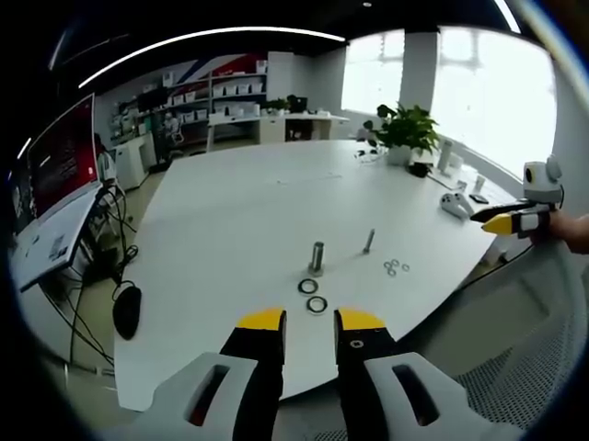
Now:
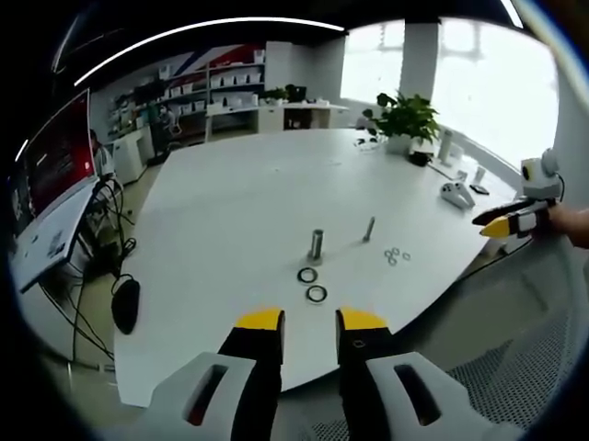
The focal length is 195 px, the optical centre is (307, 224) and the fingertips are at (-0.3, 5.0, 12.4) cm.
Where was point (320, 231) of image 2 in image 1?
[321, 243]
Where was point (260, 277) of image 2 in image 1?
[262, 287]
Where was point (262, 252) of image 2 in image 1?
[263, 263]
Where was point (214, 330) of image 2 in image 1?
[215, 336]
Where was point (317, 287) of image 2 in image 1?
[317, 298]
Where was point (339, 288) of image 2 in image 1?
[339, 298]
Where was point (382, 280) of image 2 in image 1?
[382, 291]
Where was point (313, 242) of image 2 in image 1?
[314, 254]
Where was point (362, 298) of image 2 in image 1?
[362, 305]
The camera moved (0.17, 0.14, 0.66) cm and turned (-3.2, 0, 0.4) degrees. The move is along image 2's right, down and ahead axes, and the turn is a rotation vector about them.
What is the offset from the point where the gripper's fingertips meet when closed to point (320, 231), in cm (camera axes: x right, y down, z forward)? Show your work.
Same point in image 1: (321, 243)
Lens distortion: small
Corrected for the turn = (321, 243) rotated by (3.2, 0, -0.4) degrees = (321, 232)
Shift in x = 321 - 320 = 1 px, too small to triangulate
Estimated depth ≈ 32.5 cm
Right of the camera = (x - centre x) · depth / focal length = (320 - 307) · 32.5 / 195 = 2.2 cm
Down from the camera = (y - centre y) · depth / focal length = (231 - 224) · 32.5 / 195 = 1.2 cm
Offset = (right, down, depth) - fingertips = (2.2, 1.2, 32.5) - (-0.3, 5.0, 12.4) = (2.5, -3.8, 20.1) cm
Between the fingers? no
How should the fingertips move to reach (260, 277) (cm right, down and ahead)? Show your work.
Same point in image 1: (262, 287)
Lens distortion: small
Corrected for the turn = (262, 287) rotated by (3.2, 0, -0.4) degrees = (263, 275)
Shift in x = 263 - 260 = 3 px, too small to triangulate
Estimated depth ≈ 32.7 cm
Right of the camera ≈ -8.2 cm
Down from the camera ≈ 9.3 cm
Offset = (right, down, depth) - fingertips = (-8.2, 9.3, 32.7) - (-0.3, 5.0, 12.4) = (-7.9, 4.3, 20.3) cm
Between the fingers? no
